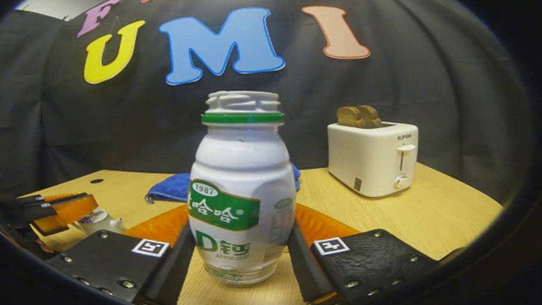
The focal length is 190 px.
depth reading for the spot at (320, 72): 46 centimeters
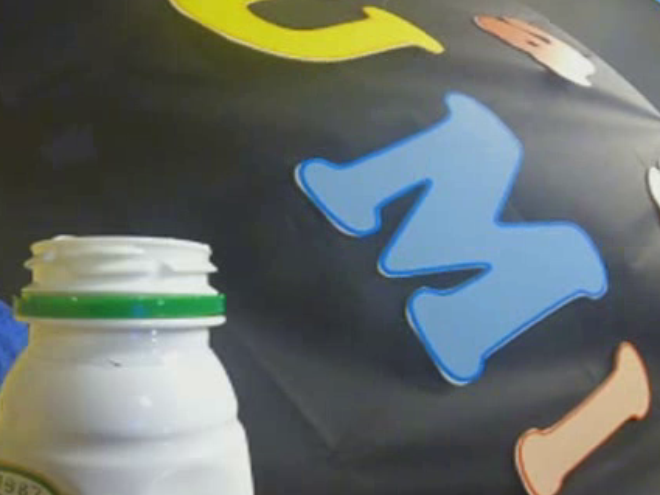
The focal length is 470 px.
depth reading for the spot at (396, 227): 56 centimeters
